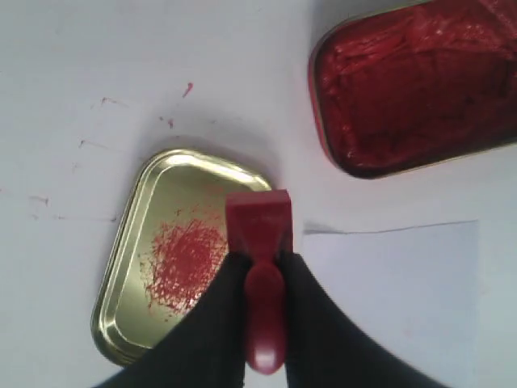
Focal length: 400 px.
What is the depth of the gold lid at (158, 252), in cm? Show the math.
Physical span ~ 13.5 cm
Edges: (97, 347), (220, 157)
Span in pixels = sqrt((220 - 97)**2 + (347 - 157)**2) = 226 px
Distance = focal length * physical span / span in pixels = 400 * 13.5 / 226 = 23.9 cm
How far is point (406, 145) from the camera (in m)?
0.219
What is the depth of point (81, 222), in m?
0.233
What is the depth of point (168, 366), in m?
0.064
